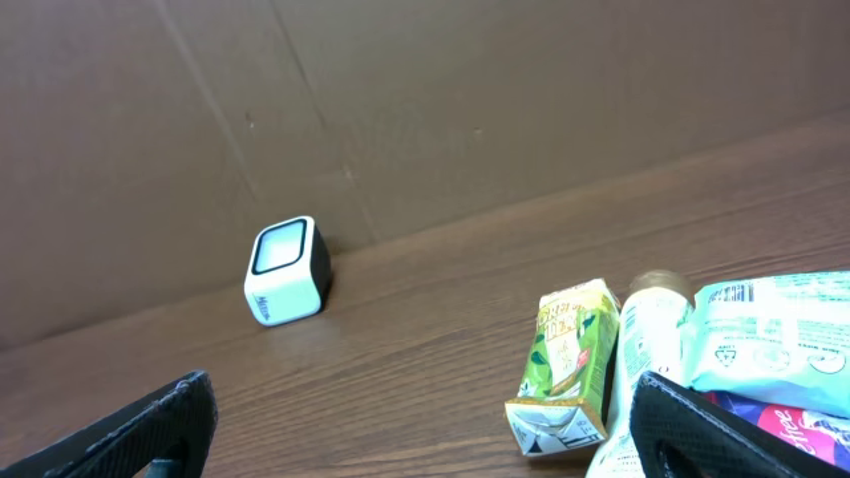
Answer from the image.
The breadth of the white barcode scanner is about 0.112 m.
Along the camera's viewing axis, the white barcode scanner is 0.510 m out.
